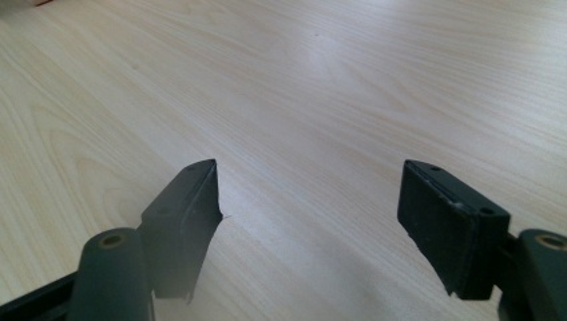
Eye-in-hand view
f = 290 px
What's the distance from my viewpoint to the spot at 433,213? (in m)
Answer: 0.080 m
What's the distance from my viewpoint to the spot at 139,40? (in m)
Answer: 0.277 m
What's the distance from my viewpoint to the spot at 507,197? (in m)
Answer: 0.156 m
